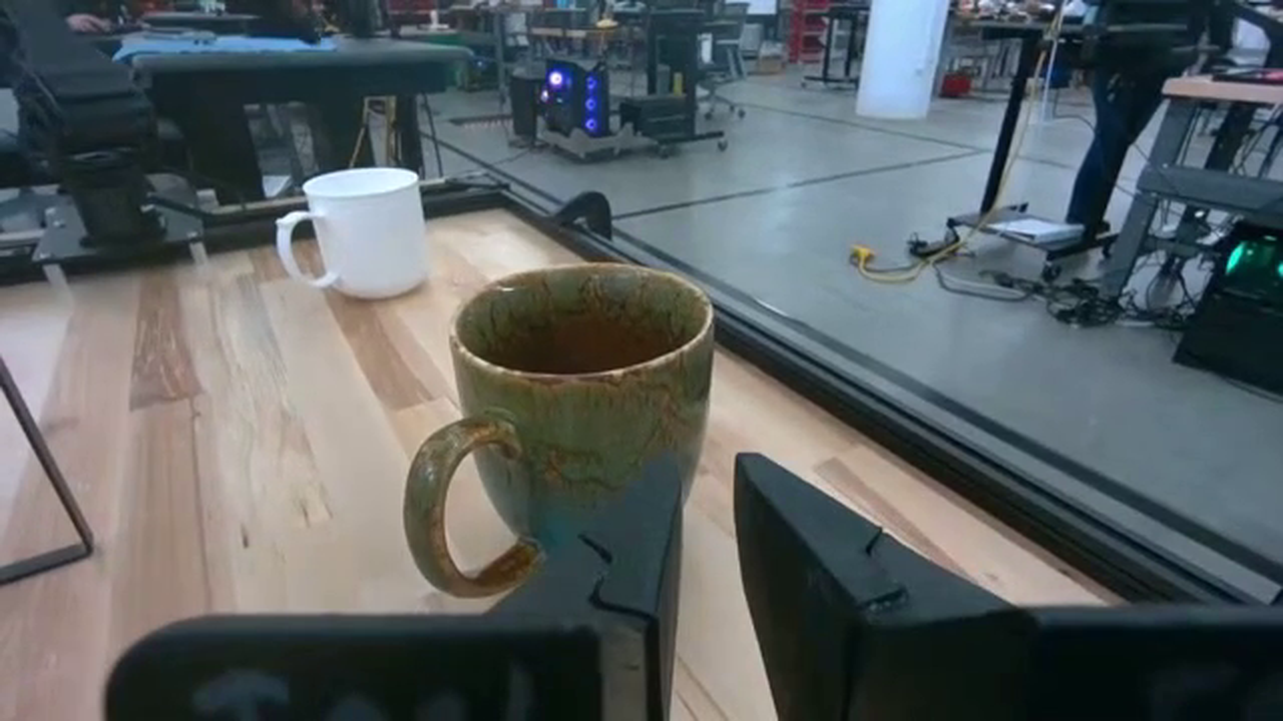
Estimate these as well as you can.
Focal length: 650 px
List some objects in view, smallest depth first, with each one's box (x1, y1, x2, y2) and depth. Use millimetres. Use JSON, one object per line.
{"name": "black metal frame", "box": [0, 358, 94, 587], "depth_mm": 285}
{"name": "green ceramic mug", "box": [403, 264, 714, 597], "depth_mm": 299}
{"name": "black metal frame", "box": [204, 176, 1283, 603], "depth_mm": 336}
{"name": "white mug", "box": [277, 168, 427, 298], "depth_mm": 498}
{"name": "black desk", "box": [130, 38, 471, 202], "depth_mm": 889}
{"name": "black computer tower", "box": [1175, 222, 1283, 393], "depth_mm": 2168}
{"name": "black computer tower", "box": [541, 58, 611, 138], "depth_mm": 4996}
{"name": "black metal frame", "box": [646, 10, 724, 148], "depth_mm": 5127}
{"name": "white cylindrical pillar", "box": [856, 0, 950, 120], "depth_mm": 5689}

